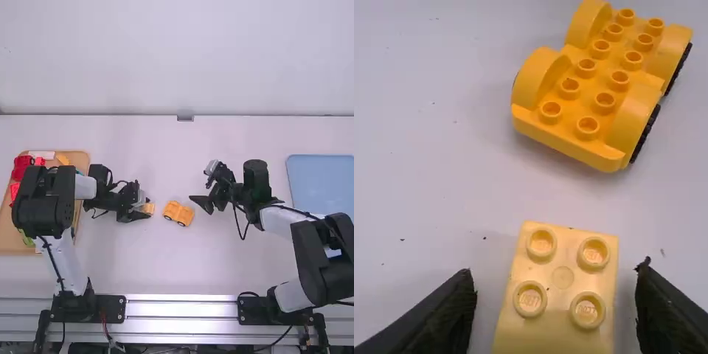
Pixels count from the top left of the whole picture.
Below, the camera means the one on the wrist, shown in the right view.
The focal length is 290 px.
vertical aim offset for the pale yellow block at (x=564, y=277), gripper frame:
0.01 m up
